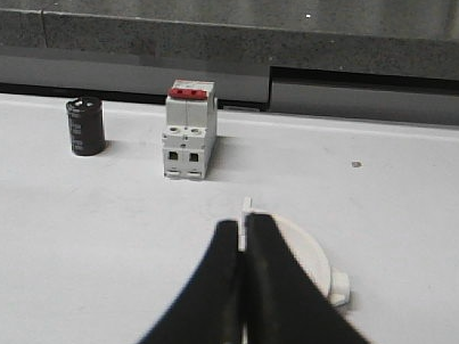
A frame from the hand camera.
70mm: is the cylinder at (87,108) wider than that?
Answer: no
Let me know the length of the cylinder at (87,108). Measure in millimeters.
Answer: 53
